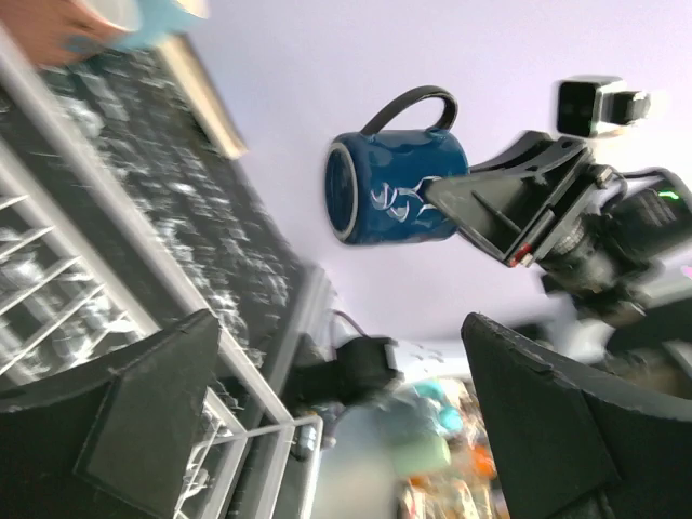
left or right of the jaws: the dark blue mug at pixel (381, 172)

I'm going with right.

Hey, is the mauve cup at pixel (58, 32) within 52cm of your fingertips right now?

Yes.

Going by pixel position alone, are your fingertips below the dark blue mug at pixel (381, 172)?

Yes.

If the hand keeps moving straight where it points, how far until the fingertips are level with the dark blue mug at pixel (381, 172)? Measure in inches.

Around 6.0in to go.

